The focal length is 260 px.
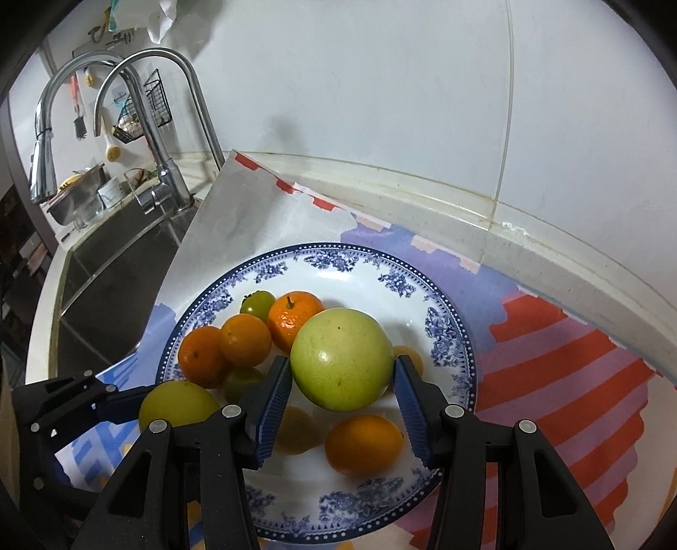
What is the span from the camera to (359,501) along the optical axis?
98 millimetres

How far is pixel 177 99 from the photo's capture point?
1.155 ft

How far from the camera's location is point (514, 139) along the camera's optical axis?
0.122m

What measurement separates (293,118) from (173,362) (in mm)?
263

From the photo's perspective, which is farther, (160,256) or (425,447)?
(160,256)

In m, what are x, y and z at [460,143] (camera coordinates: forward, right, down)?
(0.153, 0.085, -0.107)

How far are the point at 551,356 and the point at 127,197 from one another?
3.452ft

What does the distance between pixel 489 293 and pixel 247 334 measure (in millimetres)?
170

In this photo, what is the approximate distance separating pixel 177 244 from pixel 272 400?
36.2 centimetres

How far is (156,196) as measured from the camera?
36.0cm

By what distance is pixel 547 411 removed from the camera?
11.5 cm

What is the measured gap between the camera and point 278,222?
0.258 m

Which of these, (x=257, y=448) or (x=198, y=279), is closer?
(x=257, y=448)

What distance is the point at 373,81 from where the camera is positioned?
0.510 ft

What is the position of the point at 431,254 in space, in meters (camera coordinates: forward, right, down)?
(0.205, 0.073, -0.030)

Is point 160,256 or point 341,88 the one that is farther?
point 160,256

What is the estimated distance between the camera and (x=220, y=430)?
0.215 feet

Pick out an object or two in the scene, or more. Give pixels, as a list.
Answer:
- striped cloth (563, 372)
- steel sink (106, 271)
